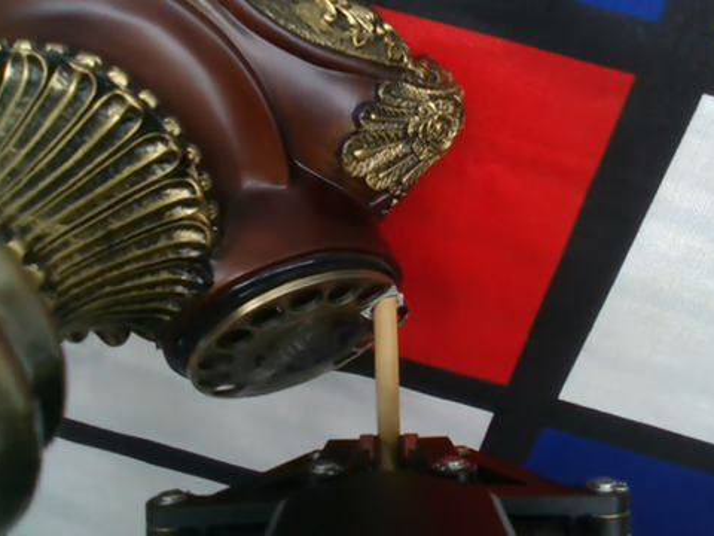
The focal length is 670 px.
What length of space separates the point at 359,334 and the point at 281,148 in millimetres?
77

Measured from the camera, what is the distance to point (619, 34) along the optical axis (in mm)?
246

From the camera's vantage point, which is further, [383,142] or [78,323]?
[383,142]

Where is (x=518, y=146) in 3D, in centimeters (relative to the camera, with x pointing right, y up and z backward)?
(6.8, 5.1, -27.7)

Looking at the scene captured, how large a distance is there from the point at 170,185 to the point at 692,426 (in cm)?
28.2

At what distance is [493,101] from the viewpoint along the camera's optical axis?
27.0 centimetres

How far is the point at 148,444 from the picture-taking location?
1.398 feet

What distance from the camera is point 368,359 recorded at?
354 mm

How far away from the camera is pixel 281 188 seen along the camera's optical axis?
0.231 m

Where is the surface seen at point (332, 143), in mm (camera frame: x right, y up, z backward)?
(-9, 44, -236)

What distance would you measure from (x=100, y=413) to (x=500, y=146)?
0.291 meters

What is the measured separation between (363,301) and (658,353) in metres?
0.164

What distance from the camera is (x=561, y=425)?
351 mm

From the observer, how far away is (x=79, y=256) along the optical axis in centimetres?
18.5

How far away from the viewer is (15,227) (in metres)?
0.173

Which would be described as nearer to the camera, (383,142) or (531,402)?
(383,142)

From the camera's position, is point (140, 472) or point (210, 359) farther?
point (140, 472)

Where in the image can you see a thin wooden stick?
(387, 372)
